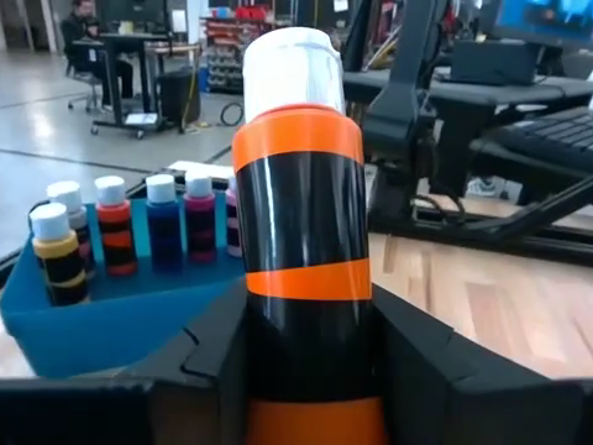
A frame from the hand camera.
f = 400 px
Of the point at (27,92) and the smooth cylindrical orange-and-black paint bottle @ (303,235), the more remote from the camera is the point at (27,92).
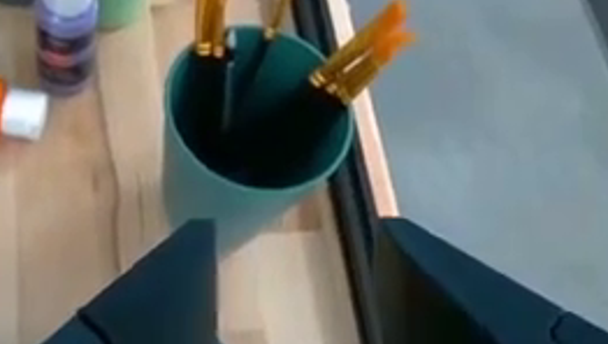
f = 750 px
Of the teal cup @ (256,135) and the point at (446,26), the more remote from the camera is the point at (446,26).
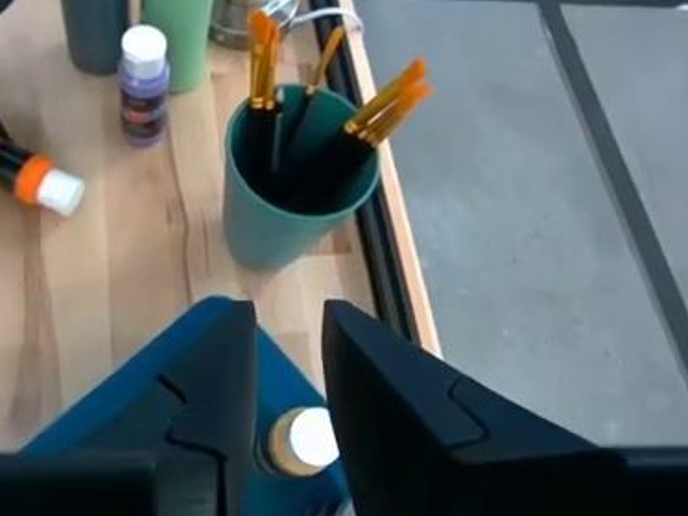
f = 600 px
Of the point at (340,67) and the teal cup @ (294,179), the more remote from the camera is the point at (340,67).
